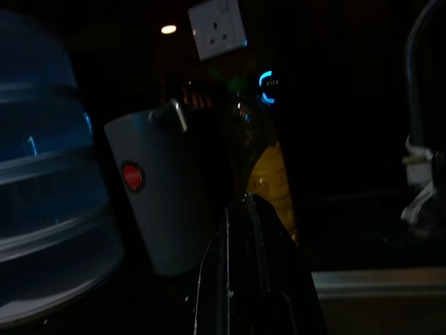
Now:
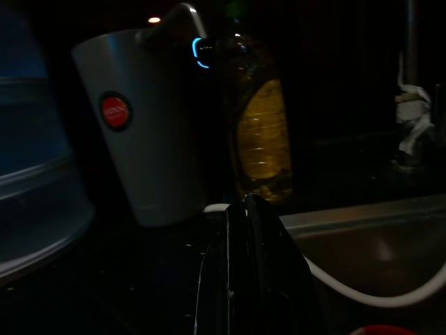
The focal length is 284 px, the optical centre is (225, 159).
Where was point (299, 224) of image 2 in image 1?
hidden
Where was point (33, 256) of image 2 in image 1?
[66, 295]
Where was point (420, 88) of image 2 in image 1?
[428, 149]
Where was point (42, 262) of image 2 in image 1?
[73, 301]
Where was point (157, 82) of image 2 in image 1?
[167, 151]
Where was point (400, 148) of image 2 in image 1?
[403, 215]
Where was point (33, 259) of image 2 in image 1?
[66, 298]
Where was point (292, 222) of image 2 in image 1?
hidden
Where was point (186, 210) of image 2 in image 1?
[194, 262]
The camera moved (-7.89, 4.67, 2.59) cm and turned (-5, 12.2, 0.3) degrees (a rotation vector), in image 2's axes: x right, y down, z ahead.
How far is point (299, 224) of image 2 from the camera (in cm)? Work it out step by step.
In image 1: hidden, so can't triangulate
Estimated depth ≈ 36.5 cm
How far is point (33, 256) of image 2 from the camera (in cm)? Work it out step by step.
In image 1: (66, 295)
Lens distortion: small
Without the rotation = (66, 295) rotated by (5, -12.2, -0.3) degrees = (-16, 285)
Shift in x = -16 - 33 = -49 px
Pixels from centre = -16 - 225 = -241 px
Depth = (focal length × move right - pixels from centre × move ahead) / shift = (284 × (-7.89) - (-241) × 2.59) / (-49) = (-2240.76 - (-624.19)) / (-49) = -1616.57 / (-49) = 33.0 cm
